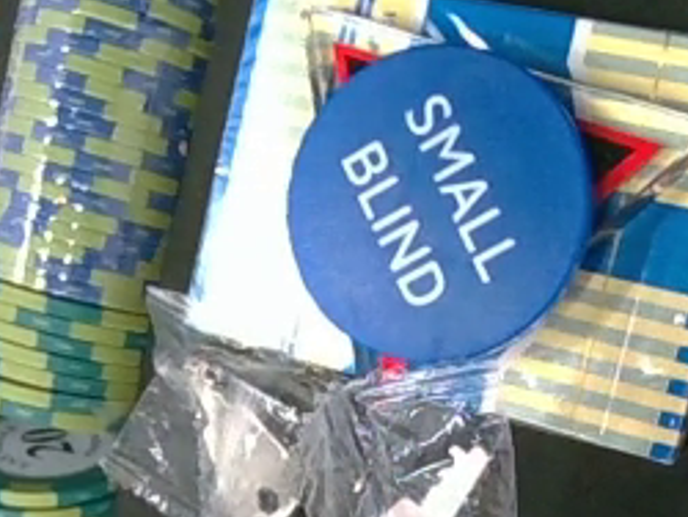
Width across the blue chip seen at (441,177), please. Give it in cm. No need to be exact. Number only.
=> 5
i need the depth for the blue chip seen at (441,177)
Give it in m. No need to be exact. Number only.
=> 0.16
